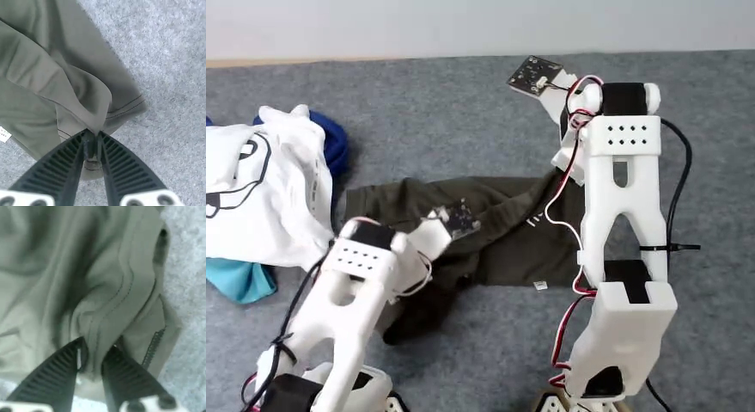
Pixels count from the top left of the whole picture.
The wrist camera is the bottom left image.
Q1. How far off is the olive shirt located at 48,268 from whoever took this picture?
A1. 0.142 m

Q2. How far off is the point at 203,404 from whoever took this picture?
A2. 0.176 m

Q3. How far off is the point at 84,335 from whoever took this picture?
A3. 0.140 m

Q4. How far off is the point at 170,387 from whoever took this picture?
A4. 0.173 m

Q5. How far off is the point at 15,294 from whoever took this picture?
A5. 0.148 m

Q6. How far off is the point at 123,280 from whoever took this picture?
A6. 0.136 m

